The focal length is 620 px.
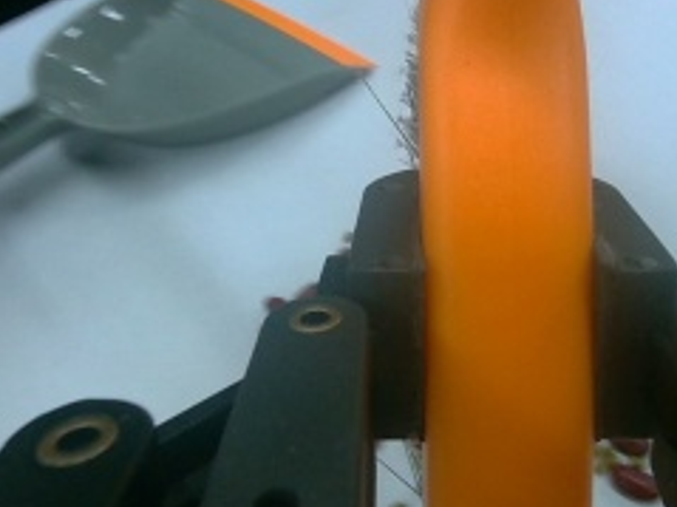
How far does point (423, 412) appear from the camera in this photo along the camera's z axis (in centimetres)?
7.4

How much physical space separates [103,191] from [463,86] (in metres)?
0.314

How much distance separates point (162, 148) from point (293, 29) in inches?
4.42

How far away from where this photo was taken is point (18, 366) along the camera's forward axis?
29.1cm

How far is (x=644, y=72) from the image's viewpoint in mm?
305

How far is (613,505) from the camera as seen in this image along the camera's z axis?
0.628ft

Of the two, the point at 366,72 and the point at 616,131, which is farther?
the point at 366,72

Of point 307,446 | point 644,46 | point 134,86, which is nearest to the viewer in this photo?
point 307,446

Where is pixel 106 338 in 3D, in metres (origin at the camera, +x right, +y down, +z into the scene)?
(-0.098, 0.036, 0.288)

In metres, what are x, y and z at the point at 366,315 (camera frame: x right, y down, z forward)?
(0.003, 0.007, 0.070)

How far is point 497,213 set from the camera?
0.065 meters

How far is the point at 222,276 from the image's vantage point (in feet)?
0.959

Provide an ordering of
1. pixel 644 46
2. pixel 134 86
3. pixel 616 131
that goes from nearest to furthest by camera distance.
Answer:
1. pixel 616 131
2. pixel 644 46
3. pixel 134 86

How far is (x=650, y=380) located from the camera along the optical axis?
0.070 meters

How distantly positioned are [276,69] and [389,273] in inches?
12.85

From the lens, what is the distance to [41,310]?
0.307 m

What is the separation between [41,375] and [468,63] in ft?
0.882

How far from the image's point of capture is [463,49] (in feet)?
0.212

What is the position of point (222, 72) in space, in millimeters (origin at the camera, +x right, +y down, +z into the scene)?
(-68, -110, 384)

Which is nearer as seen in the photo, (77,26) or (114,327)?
(114,327)

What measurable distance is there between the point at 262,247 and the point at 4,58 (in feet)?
0.898

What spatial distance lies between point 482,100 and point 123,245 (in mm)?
282

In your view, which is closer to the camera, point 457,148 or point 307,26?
point 457,148
